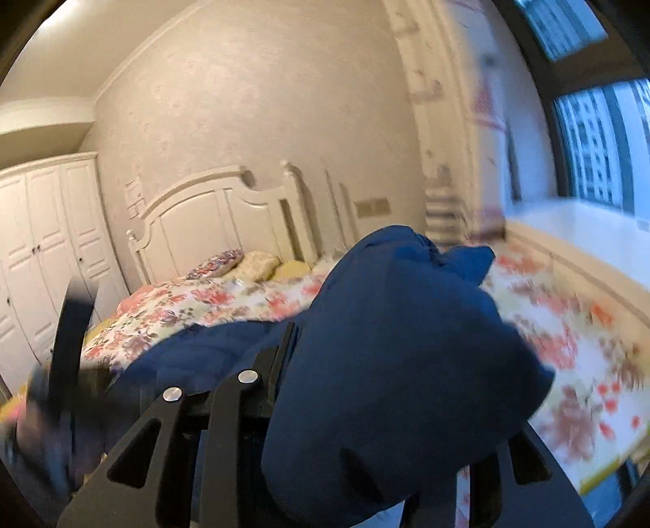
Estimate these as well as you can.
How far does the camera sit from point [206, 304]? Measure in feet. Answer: 2.1
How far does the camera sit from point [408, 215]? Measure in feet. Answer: 4.2
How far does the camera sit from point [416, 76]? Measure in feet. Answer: 2.6
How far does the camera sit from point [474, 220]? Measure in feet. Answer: 1.9
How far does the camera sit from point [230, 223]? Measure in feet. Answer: 4.7
